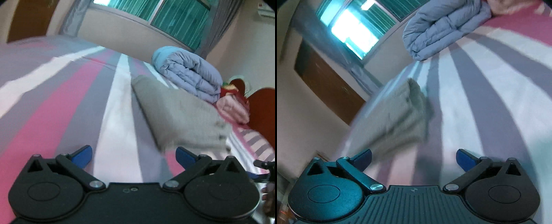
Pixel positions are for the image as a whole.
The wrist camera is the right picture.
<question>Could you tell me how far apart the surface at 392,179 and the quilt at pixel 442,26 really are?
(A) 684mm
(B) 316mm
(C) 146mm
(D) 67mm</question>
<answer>A</answer>
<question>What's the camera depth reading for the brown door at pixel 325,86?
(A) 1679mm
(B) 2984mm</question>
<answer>A</answer>
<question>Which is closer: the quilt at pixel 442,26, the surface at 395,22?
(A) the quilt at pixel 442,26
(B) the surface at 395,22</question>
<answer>A</answer>
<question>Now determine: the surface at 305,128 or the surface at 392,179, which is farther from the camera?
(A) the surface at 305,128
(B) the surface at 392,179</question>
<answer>A</answer>
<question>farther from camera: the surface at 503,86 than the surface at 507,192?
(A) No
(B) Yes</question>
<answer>B</answer>
